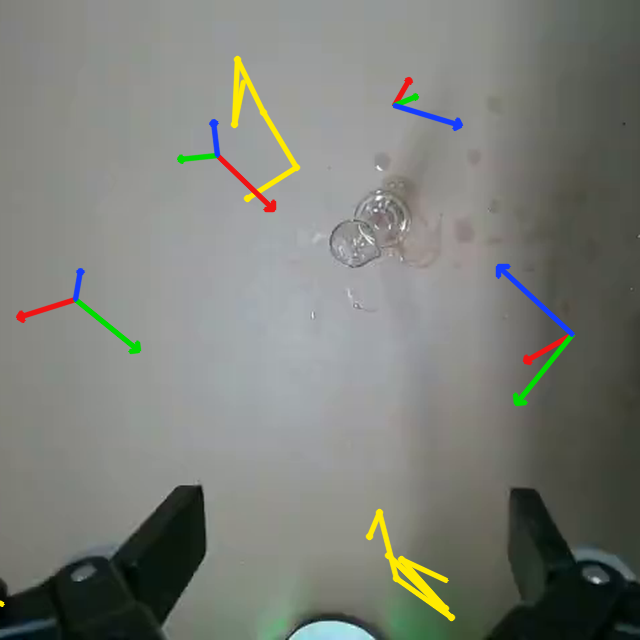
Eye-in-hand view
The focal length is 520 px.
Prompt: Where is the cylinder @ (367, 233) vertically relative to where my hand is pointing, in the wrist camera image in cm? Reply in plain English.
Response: Moving 9.9 cm up aligns it.

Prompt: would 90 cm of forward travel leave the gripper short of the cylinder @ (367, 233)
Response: No.

